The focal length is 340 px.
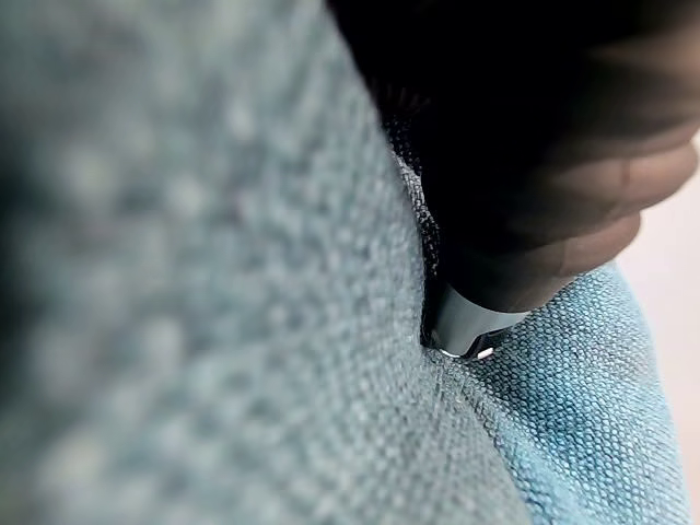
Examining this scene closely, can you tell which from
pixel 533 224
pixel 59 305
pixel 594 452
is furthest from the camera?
pixel 594 452

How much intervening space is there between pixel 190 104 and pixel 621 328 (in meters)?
0.119

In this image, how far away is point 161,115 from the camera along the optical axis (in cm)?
3.6

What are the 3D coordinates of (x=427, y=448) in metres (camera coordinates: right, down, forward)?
(0.014, 0.033, 0.068)

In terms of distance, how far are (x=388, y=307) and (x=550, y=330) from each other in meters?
0.057

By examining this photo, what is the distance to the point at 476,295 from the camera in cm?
7.5

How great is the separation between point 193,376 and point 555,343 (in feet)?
0.303

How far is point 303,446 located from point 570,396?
0.251 ft

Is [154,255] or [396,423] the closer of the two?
[154,255]

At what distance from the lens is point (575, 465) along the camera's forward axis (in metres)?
0.083

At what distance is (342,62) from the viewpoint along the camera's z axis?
52 mm

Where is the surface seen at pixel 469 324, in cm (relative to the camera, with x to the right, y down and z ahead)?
(2.5, 1.0, 7.7)

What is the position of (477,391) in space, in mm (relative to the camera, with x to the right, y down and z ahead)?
(30, 27, 85)

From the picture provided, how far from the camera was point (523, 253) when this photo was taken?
0.222 ft

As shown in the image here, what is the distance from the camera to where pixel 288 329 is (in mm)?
47

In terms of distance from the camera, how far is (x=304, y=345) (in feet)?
0.162

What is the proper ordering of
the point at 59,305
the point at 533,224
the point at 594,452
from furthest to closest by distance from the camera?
the point at 594,452
the point at 533,224
the point at 59,305

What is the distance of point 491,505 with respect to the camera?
6.8cm

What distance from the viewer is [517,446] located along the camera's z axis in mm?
81

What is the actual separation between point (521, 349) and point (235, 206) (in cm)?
8.3

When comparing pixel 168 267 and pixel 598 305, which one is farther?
pixel 598 305

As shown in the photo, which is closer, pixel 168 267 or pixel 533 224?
pixel 168 267
